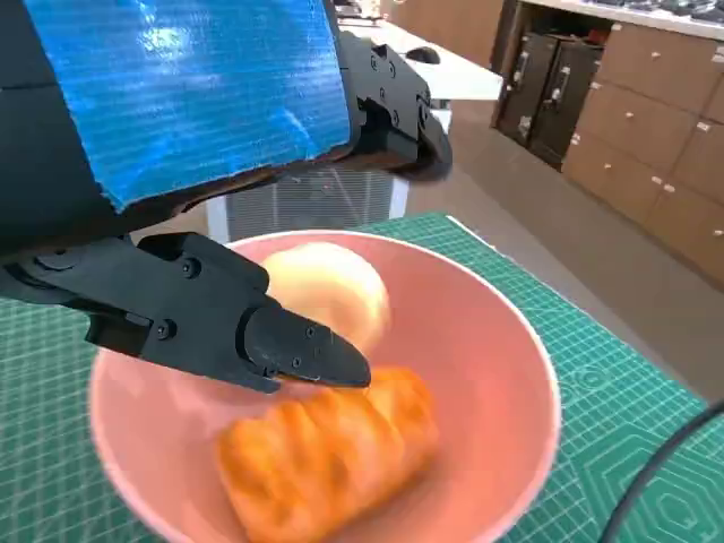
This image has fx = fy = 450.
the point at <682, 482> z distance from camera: 10.6 inches
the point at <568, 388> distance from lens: 12.9 inches
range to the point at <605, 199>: 103.1 inches
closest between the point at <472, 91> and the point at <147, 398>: the point at <147, 398>
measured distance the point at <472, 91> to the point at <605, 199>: 75.0 inches
